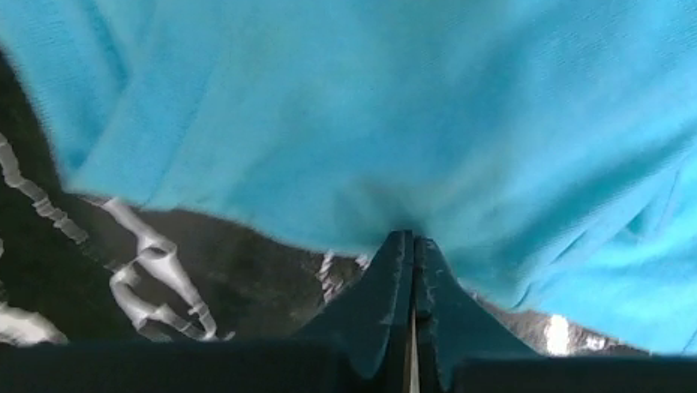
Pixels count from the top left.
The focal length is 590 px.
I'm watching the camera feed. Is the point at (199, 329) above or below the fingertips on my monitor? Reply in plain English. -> In the image, the point at (199, 329) is below the fingertips.
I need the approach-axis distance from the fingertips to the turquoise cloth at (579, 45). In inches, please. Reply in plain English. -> Counting only the direction the gripper points, the turquoise cloth at (579, 45) is ahead of the jaw tips by 1.1 inches.
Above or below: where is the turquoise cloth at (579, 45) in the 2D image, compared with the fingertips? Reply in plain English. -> The turquoise cloth at (579, 45) appears above the fingertips in the 2D image.
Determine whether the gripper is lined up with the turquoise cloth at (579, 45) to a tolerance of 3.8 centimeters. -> no
